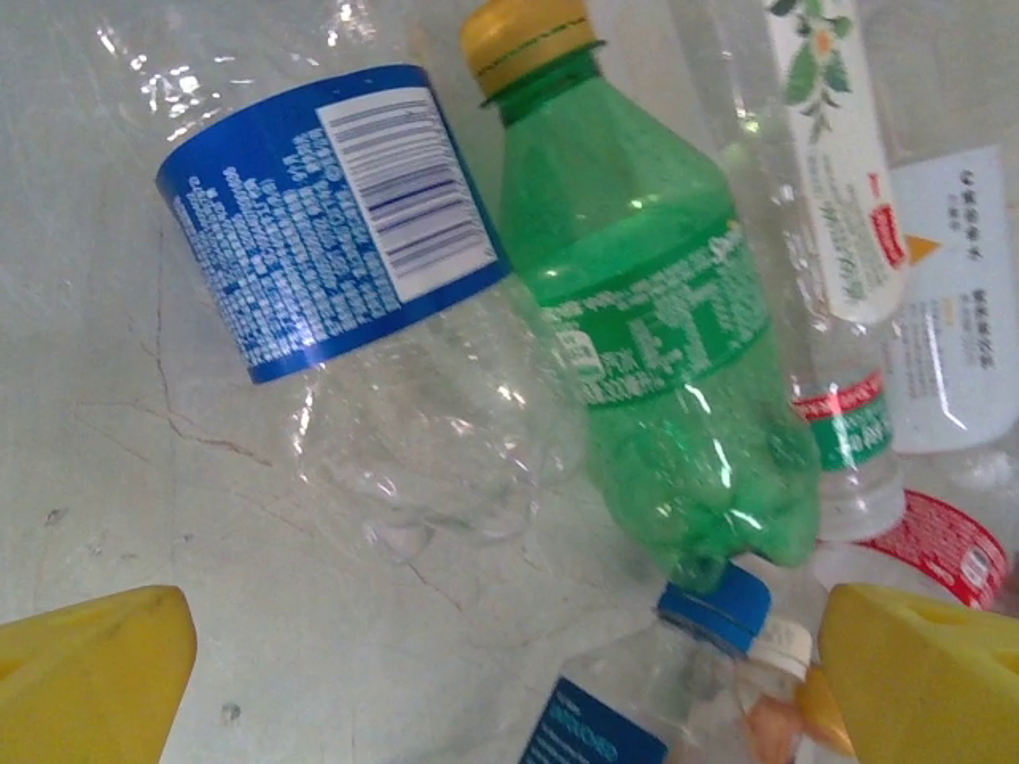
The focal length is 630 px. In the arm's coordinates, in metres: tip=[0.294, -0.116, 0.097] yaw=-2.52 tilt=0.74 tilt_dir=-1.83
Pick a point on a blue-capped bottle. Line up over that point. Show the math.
Blue-capped bottle: at (669, 685)
Where the gripper would land: (327, 524)
Error right in the picture ≈ 0.080 m
Error up in the picture ≈ -0.048 m
Picture right, in the arm's axes = (cos(yaw), sin(yaw)) = (cos(-2.52), sin(-2.52)) = (-0.813, -0.582)
Picture up, in the arm's axes = (-sin(yaw), cos(yaw)) = (0.582, -0.813)
Move = error right · picture right + error up · picture up = 0.080 · (-0.813, -0.582) + (-0.048) · (0.582, -0.813) = (-0.093, -0.008) m
Goal = tip + move = (0.294, -0.116) + (-0.093, -0.008) = (0.201, -0.124) m
Length of the move = √((-0.093)² + (-0.008)²) = 0.093 m
Already lined up (within 0.02 m)? 0.093 ≥ 0.02, so no
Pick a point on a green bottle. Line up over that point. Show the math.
Green bottle: at (661, 350)
Where the gripper would land: (327, 524)
Error right in the picture ≈ 0.056 m
Error up in the picture ≈ 0.042 m
Picture right, in the arm's axes = (cos(yaw), sin(yaw)) = (cos(-2.52), sin(-2.52)) = (-0.813, -0.582)
Picture up, in the arm's axes = (-sin(yaw), cos(yaw)) = (0.582, -0.813)
Move = error right · picture right + error up · picture up = 0.056 · (-0.813, -0.582) + 0.042 · (0.582, -0.813) = (-0.021, -0.067) m
Goal = tip + move = (0.294, -0.116) + (-0.021, -0.067) = (0.273, -0.183) m
Length of the move = √((-0.021)² + (-0.067)²) = 0.070 m
Already lined up (within 0.02 m)? 0.070 ≥ 0.02, so no
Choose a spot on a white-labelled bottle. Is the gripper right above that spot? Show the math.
White-labelled bottle: at (836, 239)
Where the gripper would land: (327, 524)
Error right in the picture ≈ 0.114 m
Error up in the picture ≈ 0.072 m
Picture right, in the arm's axes = (cos(yaw), sin(yaw)) = (cos(-2.52), sin(-2.52)) = (-0.813, -0.582)
Picture up, in the arm's axes = (-sin(yaw), cos(yaw)) = (0.582, -0.813)
Move = error right · picture right + error up · picture up = 0.114 · (-0.813, -0.582) + 0.072 · (0.582, -0.813) = (-0.051, -0.125) m
Goal = tip + move = (0.294, -0.116) + (-0.051, -0.125) = (0.243, -0.241) m
Length of the move = √((-0.051)² + (-0.125)²) = 0.135 m
Lined up (within 0.02 m)? 0.135 ≥ 0.02, so no
